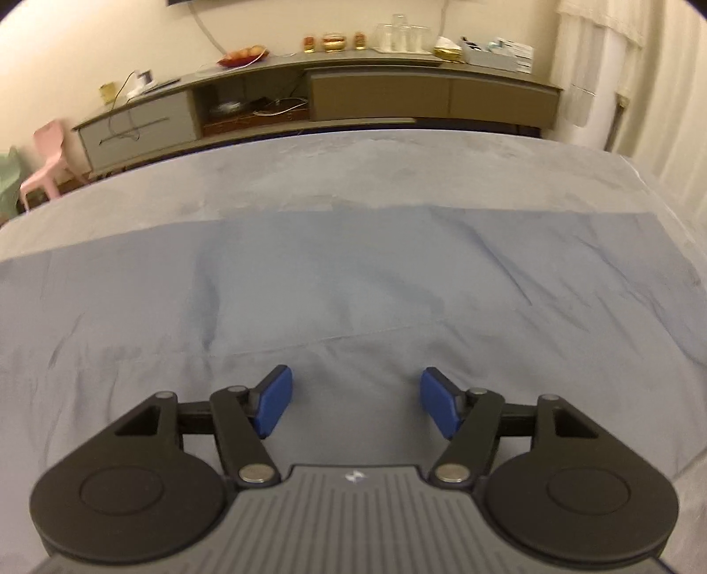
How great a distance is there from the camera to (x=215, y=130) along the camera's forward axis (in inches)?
45.82

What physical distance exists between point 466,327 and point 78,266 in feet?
1.105

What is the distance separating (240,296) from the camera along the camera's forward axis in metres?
0.200

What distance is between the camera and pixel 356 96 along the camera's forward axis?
43.99 inches

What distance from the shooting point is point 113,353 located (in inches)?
6.74

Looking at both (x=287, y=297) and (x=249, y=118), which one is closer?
(x=287, y=297)

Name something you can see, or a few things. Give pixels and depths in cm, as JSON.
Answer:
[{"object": "grey bed", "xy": [308, 175], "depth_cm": 30.1}, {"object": "blue-grey garment", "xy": [354, 283], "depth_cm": 20.7}]

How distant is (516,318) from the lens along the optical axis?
18.6cm

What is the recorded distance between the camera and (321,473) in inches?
2.40

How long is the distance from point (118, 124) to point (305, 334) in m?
1.507

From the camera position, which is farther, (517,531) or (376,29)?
(376,29)

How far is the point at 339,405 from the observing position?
156 millimetres

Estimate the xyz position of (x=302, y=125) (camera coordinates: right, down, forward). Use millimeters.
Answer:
(-218, -705, 1176)

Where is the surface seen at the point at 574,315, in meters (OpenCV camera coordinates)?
(0.146, 0.010, 0.186)

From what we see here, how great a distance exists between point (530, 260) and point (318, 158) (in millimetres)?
235

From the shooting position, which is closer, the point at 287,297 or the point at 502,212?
the point at 287,297

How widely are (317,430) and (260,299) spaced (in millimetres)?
91

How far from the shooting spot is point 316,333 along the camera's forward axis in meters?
0.182
